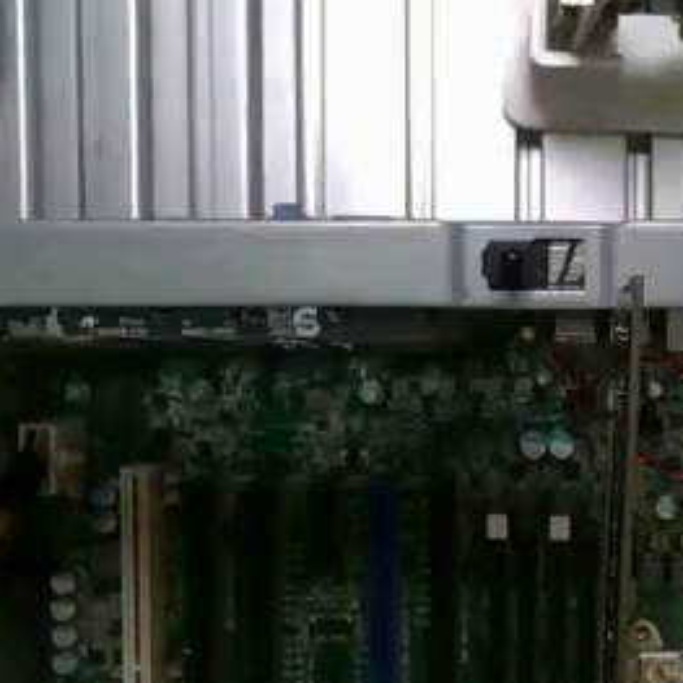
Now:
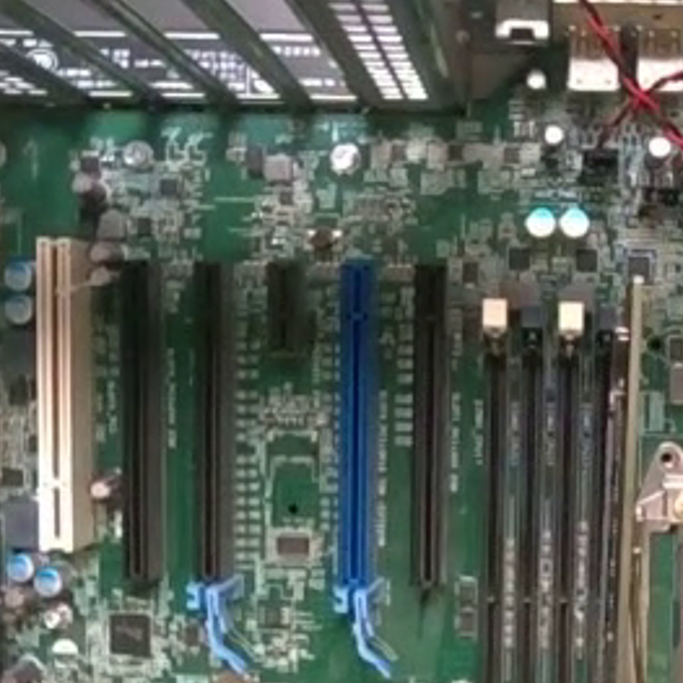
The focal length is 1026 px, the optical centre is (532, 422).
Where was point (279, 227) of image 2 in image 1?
[317, 448]
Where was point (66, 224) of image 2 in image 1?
[141, 449]
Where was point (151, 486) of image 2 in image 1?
[215, 665]
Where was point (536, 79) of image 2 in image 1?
[527, 331]
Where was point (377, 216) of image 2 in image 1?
[398, 438]
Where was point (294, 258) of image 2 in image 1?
[330, 474]
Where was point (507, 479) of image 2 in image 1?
[510, 651]
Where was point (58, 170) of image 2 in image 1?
[133, 404]
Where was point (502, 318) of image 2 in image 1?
[504, 529]
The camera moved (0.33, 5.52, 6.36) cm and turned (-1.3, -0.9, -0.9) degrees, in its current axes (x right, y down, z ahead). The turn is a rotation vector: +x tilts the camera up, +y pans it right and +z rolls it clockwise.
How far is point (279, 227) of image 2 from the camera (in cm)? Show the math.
Match in image 1: (317, 448)
Lens distortion: small
Without the rotation = (317, 448) rotated by (1.3, 0.9, 0.9) degrees = (334, 421)
Parallax in y = 421 - 227 = 194 px
Pixels from centre = 421 - 422 = -1 px
Depth = (focal length * move down - pixels from centre * move ahead) / parallax = (1026 * 5.52 - (-1) * 6.36) / 194 = (5663.52 - (-6.36)) / 194 = 5669.88 / 194 = 29.2 cm
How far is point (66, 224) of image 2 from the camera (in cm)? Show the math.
Match in image 1: (141, 449)
Lens distortion: small
Without the rotation = (141, 449) rotated by (1.3, 0.9, 0.9) degrees = (159, 420)
Parallax in y = 420 - 224 = 196 px
Pixels from centre = 420 - 422 = -2 px
Depth = (focal length * move down - pixels from centre * move ahead) / parallax = (1026 * 5.52 - (-2) * 6.36) / 196 = (5663.52 - (-12.72)) / 196 = 5676.24 / 196 = 29.0 cm
